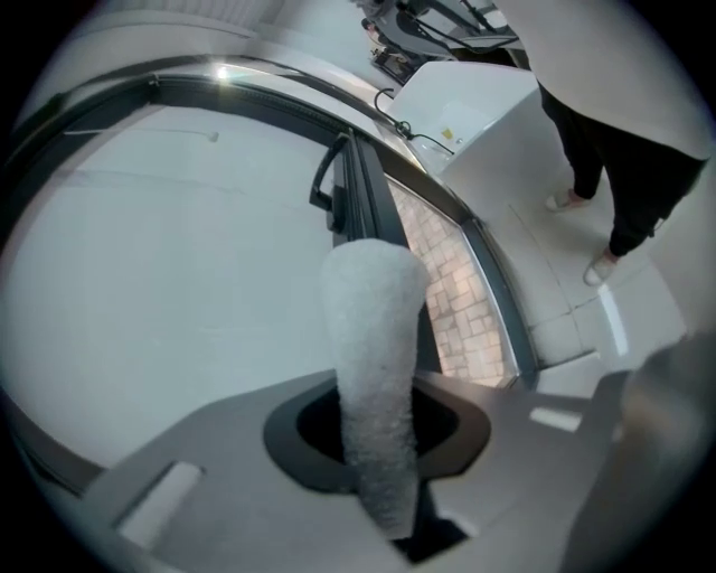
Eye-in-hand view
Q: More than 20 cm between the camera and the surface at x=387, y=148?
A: Yep.
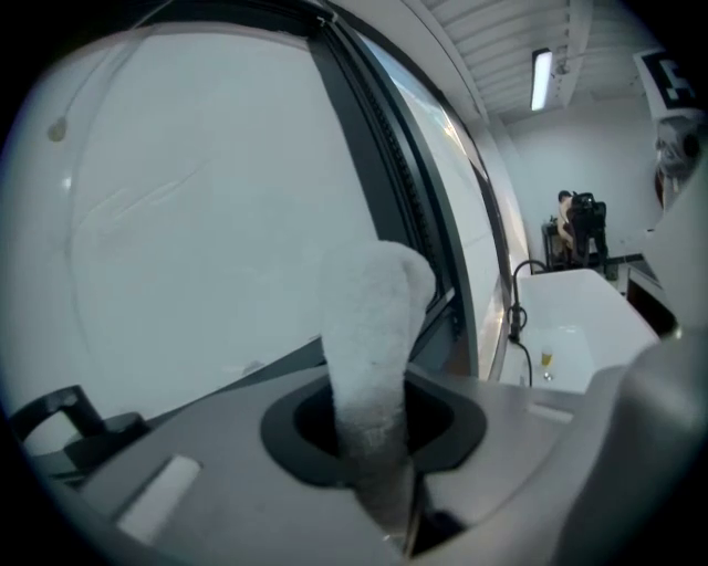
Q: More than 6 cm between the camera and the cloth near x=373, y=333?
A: Yep.
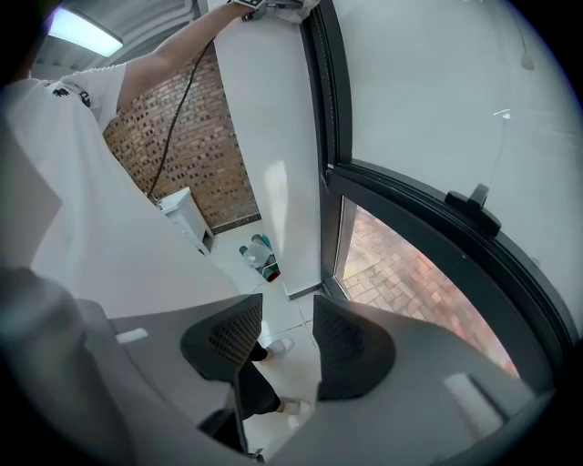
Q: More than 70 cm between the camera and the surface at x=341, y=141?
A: Nope.
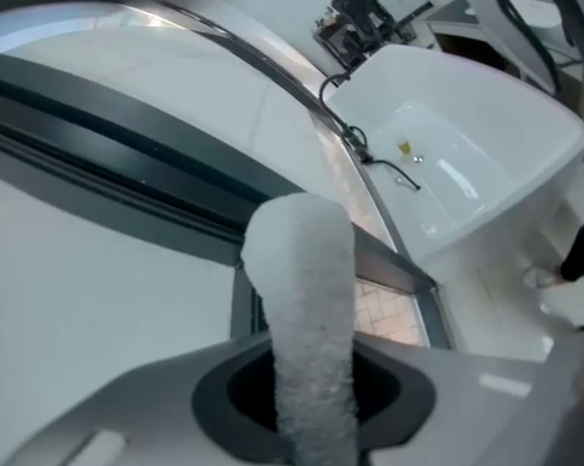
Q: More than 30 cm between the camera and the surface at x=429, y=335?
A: Yep.
